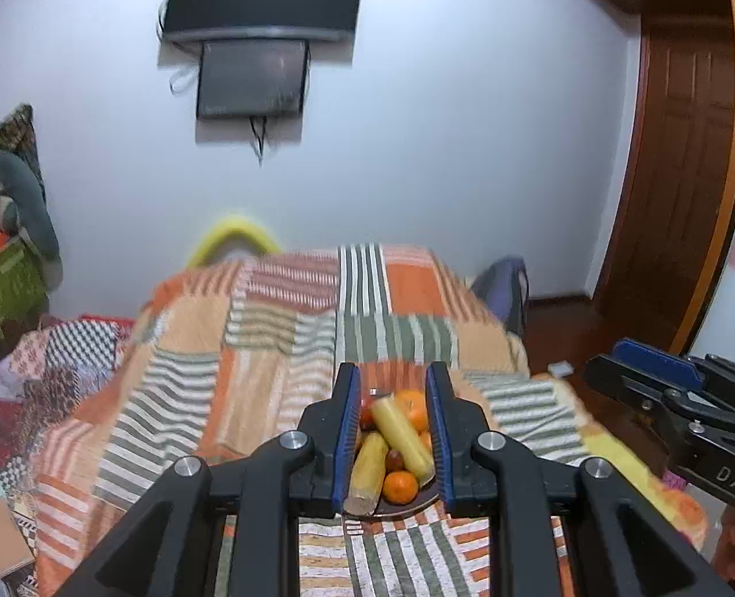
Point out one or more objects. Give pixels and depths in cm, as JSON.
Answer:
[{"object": "plate", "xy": [396, 511], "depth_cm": 31.8}, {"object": "brown door", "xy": [678, 200], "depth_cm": 130.5}]

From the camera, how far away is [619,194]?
1708 mm

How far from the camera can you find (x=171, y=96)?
1.01 metres

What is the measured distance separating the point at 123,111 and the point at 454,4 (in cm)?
140.7

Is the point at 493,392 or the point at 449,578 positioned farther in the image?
the point at 493,392

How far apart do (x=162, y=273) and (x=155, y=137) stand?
554 mm

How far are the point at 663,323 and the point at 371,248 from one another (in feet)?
5.85

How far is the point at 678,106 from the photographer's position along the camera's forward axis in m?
1.15

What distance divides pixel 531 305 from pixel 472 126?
3.764 ft

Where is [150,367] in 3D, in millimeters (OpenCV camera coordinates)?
(-336, 107, 466)

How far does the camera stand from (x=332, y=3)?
3.091 feet

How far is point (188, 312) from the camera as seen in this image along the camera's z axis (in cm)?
56.7

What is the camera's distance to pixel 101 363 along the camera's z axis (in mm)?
663

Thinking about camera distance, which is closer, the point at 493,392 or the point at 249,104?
the point at 493,392

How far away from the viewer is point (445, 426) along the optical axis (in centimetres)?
8.6

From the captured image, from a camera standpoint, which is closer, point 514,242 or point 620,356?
point 620,356

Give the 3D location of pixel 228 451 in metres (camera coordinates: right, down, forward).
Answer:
(-0.170, 0.184, 0.376)

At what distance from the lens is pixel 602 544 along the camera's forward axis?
43 mm
